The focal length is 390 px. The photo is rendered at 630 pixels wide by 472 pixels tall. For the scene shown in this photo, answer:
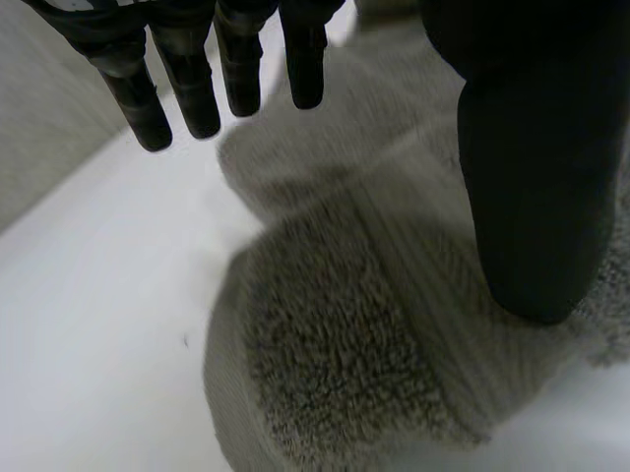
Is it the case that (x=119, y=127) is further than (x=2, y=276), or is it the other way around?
(x=119, y=127)

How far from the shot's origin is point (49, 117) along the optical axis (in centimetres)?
56.7

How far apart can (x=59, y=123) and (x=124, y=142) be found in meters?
0.10

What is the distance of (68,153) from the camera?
59.4cm

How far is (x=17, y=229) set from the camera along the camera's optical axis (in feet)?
1.78

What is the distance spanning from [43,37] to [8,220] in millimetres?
267

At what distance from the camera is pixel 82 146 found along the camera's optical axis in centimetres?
60.3

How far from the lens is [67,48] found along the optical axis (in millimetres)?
561

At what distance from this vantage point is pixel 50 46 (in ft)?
1.80

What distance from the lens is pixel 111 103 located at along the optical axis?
614mm

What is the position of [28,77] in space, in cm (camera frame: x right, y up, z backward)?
(-40.5, 22.9, -53.9)

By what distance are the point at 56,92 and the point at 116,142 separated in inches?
3.98

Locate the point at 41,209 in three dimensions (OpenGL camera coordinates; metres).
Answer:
(-0.395, 0.042, -0.552)

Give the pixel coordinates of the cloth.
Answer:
(336, 365)

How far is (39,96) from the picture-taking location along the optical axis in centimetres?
55.3

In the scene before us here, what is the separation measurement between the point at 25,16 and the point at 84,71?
0.287 ft
